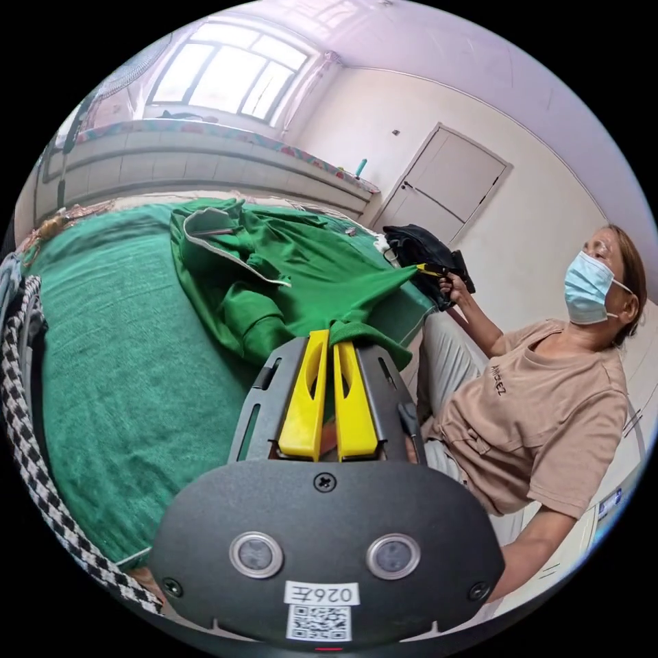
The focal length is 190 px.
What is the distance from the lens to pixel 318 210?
1156 mm

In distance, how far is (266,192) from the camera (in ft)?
4.940

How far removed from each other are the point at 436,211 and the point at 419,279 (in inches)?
89.09

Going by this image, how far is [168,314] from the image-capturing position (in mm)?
248

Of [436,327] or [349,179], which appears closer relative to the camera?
[436,327]

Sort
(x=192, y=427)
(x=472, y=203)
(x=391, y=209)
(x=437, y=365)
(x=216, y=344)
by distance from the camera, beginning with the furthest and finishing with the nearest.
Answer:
(x=391, y=209) > (x=472, y=203) > (x=437, y=365) > (x=216, y=344) > (x=192, y=427)

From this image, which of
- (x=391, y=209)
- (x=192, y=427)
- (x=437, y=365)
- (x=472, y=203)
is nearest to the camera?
(x=192, y=427)

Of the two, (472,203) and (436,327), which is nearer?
(436,327)

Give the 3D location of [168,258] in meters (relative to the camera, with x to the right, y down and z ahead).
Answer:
(-0.360, -0.168, 0.317)

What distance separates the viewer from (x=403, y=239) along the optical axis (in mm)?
923

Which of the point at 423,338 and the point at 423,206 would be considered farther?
the point at 423,206

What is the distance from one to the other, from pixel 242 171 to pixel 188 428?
186.9 cm

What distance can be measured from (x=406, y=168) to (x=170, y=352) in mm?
3477

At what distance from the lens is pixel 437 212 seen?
2.240 meters

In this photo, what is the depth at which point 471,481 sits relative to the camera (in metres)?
0.287

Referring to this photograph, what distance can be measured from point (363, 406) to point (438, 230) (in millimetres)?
3175

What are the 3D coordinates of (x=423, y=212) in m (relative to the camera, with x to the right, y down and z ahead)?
(1.368, -1.821, 2.367)

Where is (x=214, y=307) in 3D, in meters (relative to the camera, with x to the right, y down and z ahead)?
(-0.193, -0.045, 0.284)

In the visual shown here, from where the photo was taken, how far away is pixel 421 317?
0.723 m

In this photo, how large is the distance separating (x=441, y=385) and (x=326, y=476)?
2.309 ft

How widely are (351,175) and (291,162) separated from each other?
3.819 feet

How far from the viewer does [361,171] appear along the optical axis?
2.550 metres

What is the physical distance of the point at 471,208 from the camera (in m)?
1.928
